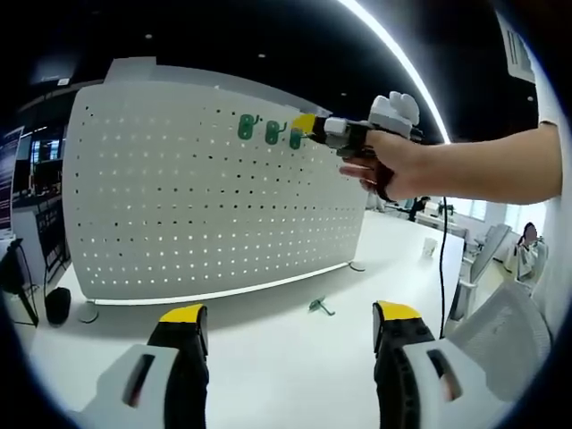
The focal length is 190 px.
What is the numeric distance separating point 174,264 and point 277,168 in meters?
0.250

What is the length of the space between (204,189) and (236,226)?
0.283ft

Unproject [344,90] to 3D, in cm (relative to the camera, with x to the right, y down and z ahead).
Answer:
(97.4, -221.1, 263.7)

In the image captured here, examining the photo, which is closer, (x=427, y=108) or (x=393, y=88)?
(x=393, y=88)

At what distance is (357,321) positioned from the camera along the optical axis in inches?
12.09

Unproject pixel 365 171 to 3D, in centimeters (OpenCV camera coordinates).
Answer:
(12.1, -7.5, 27.6)

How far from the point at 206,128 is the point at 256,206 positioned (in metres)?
0.162

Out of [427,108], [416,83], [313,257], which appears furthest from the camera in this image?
[427,108]

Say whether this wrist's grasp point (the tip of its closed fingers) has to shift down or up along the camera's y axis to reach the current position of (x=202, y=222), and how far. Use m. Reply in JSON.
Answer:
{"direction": "up", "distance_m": 0.044}

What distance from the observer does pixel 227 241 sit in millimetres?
319

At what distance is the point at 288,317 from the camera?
1.010 feet

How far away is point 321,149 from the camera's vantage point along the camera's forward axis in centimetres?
38.6

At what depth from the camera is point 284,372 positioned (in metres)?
0.190

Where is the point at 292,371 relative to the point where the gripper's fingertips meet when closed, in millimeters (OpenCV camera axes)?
(8, 155, 68)

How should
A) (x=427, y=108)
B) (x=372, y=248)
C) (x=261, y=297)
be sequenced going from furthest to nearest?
1. (x=427, y=108)
2. (x=372, y=248)
3. (x=261, y=297)

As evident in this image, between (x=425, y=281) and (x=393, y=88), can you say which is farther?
(x=393, y=88)

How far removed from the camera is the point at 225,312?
0.294 m

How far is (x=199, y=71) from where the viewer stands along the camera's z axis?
1962mm

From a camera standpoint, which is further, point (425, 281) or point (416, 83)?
point (416, 83)

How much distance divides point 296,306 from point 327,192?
0.258 meters

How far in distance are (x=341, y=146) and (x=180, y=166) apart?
0.243m

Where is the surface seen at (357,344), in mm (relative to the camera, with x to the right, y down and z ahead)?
(113, 207, 246)

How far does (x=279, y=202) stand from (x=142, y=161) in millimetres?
254

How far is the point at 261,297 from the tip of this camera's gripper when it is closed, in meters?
0.265

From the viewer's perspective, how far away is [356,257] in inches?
24.60

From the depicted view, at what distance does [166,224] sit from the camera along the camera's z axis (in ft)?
0.820

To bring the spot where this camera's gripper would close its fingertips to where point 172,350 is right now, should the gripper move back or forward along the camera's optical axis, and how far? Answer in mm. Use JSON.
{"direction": "back", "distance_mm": 70}
